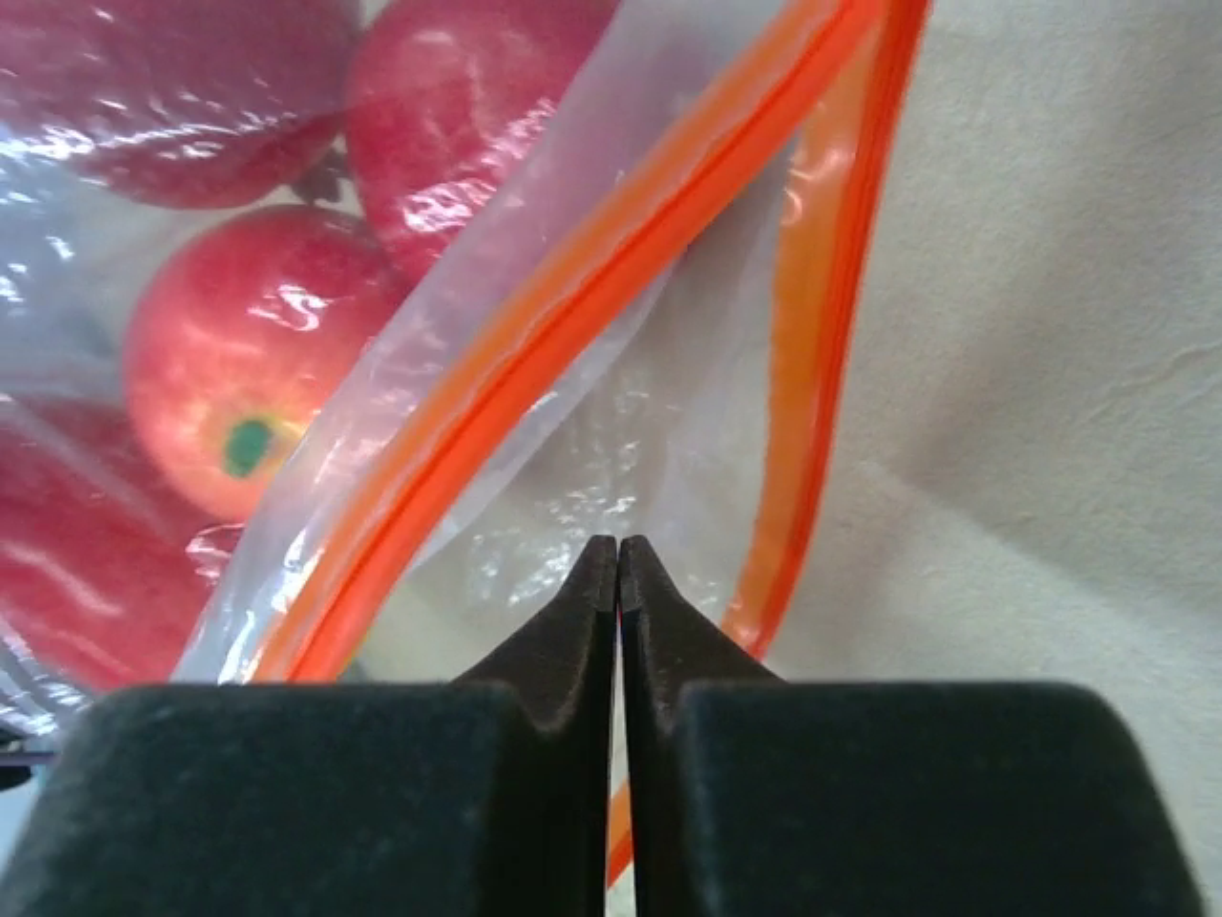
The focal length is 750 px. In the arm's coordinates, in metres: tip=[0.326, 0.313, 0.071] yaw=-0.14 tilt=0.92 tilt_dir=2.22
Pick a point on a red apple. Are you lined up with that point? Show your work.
Red apple: at (256, 319)
Going straight down, the gripper lands at: (761, 488)
Offset right in the picture ≈ -0.068 m
Offset up in the picture ≈ 0.043 m
Picture right, in the arm's axes = (cos(yaw), sin(yaw)) = (cos(-0.14), sin(-0.14)) = (0.990, -0.140)
Picture up, in the arm's axes = (-sin(yaw), cos(yaw)) = (0.140, 0.990)
Move = offset right × picture right + offset up × picture up = -0.068 × (0.990, -0.140) + 0.043 × (0.140, 0.990) = (-0.061, 0.052) m
Goal = tip + move = (0.326, 0.313) + (-0.061, 0.052) = (0.265, 0.365) m
Length of the move = √((-0.061)² + 0.052²) = 0.080 m
Lined up (within 0.02 m)? 0.080 ≥ 0.02, so no
